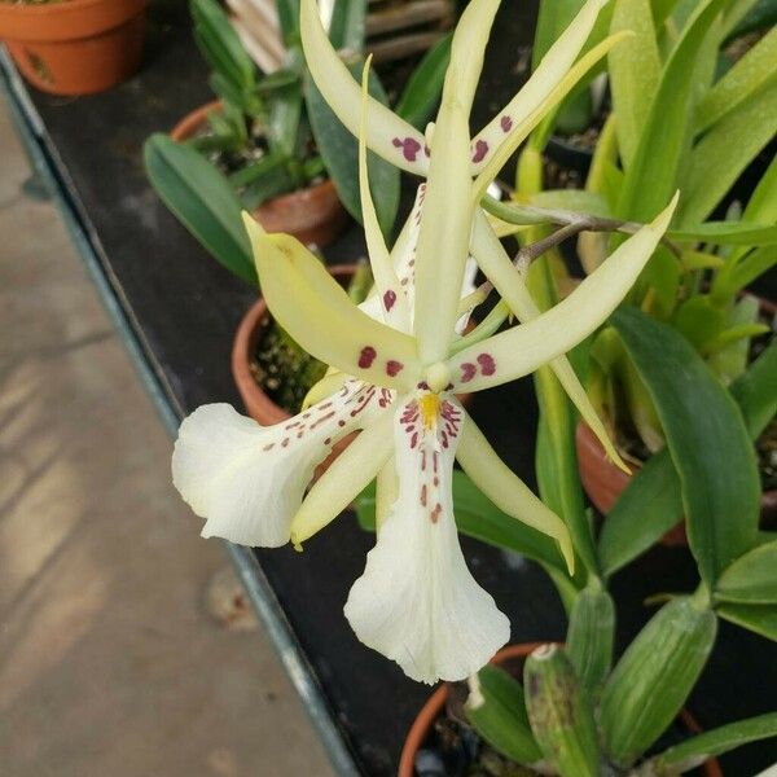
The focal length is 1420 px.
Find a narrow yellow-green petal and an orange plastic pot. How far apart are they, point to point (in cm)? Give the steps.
Narrow yellow-green petal: pixel (374, 233), depth: about 39.7 cm
Orange plastic pot: pixel (285, 209), depth: about 78.4 cm
Offset across the image: about 7.7 cm
Depth offset = 78.4 - 39.7 = 38.7 cm
Total distance = sqrt(offset across the image^2 + depth offset^2) = sqrt(7.7^2 + 38.7^2) = 39.5 cm
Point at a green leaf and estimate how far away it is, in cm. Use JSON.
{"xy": [699, 442], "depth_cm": 50.2}
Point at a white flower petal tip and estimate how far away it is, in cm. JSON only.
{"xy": [425, 562], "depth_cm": 38.4}
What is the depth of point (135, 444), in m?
1.022
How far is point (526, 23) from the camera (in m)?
0.936
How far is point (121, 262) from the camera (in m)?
0.818
